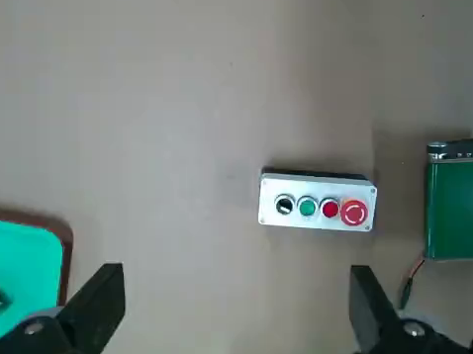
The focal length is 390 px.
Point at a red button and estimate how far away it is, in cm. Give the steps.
Position in the image: (353, 210)
Edge pixels: (341, 213), (367, 213)
Apparent span = 367 - 341 = 26 px
Actual span ≈ 3.6 cm
Depth = focal length · actual span / apparent span = 390 · 3.6 / 26 = 54.0 cm
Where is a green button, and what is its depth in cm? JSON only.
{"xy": [308, 206], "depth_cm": 55.3}
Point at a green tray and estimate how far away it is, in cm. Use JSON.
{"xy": [26, 257], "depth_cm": 62.9}
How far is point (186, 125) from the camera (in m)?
0.61
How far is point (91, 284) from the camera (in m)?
0.12
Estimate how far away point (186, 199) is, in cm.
62.9
